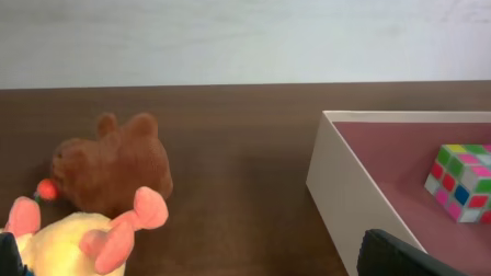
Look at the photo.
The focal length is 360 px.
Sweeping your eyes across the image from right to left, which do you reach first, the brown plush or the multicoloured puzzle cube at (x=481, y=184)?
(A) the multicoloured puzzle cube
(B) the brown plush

(A)

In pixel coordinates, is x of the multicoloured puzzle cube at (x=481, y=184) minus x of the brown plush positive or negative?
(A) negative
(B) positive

(B)

